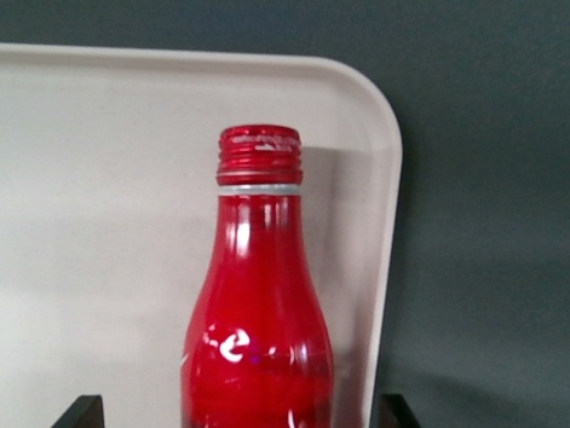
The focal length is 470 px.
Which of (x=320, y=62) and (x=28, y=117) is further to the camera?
(x=28, y=117)

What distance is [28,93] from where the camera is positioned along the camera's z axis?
20.8 cm

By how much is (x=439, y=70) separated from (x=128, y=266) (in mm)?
153

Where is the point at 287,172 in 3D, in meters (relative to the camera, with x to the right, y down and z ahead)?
(0.001, -0.013, 0.154)

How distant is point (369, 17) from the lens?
0.191m

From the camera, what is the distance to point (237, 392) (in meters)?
0.142

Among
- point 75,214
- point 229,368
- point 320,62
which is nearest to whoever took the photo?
point 229,368

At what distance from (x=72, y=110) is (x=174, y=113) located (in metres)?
0.048

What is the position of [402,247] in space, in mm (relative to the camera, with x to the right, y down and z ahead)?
(48, 14, 193)

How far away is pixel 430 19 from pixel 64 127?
160 mm

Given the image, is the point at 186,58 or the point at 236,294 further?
the point at 186,58

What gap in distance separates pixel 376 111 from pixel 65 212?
142 millimetres

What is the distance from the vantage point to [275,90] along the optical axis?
196 mm

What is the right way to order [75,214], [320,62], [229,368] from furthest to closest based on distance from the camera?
[75,214] > [320,62] > [229,368]

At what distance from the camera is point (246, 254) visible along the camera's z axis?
0.494 feet

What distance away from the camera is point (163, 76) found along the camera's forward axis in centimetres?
20.1

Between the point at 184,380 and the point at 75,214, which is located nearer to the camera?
the point at 184,380

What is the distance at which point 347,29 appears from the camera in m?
0.192

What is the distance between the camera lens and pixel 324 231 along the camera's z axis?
195 millimetres

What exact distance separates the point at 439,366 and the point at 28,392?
0.187 metres

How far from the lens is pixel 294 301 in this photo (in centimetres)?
15.2

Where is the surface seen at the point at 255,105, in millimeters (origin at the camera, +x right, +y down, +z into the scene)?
(-12, -45, 197)

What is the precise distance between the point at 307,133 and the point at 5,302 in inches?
6.29
